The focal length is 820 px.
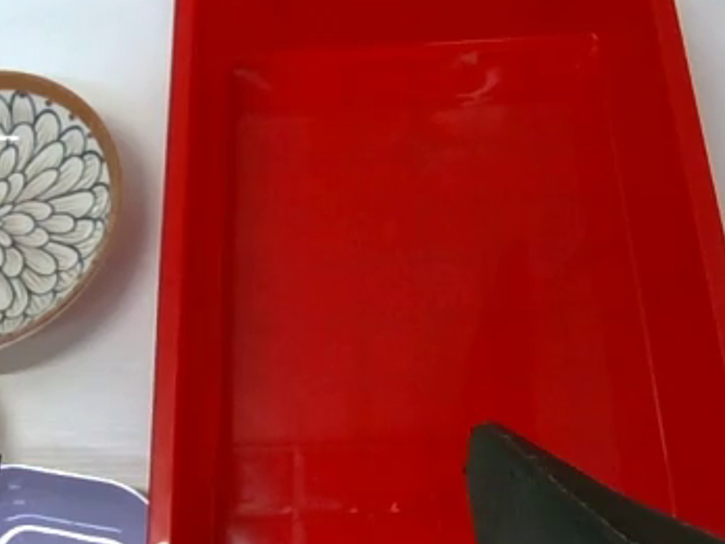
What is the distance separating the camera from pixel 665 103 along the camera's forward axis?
0.481 metres

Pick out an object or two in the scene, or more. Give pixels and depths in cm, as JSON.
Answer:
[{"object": "red rectangular plastic bin", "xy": [450, 258], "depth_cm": 51.6}]

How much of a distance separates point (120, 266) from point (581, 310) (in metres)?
0.286

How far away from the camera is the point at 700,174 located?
0.456 metres

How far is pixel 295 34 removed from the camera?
563 millimetres

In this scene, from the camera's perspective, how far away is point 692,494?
0.436 metres

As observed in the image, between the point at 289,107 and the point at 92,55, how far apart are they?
0.153 meters

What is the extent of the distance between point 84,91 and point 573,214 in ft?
1.121

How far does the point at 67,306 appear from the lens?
484mm

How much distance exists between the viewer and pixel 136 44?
58.9 centimetres

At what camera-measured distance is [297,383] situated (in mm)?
483

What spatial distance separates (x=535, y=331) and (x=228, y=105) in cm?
25.0

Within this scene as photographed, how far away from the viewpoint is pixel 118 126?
0.560 meters

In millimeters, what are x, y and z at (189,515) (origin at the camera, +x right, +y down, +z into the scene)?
(-88, 123, 401)

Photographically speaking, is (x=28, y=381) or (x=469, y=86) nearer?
(x=28, y=381)

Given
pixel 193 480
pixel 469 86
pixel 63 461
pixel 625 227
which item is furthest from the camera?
pixel 469 86

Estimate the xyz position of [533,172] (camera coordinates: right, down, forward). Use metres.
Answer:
(0.106, -0.062, 0.541)

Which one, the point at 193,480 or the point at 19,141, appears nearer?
the point at 193,480
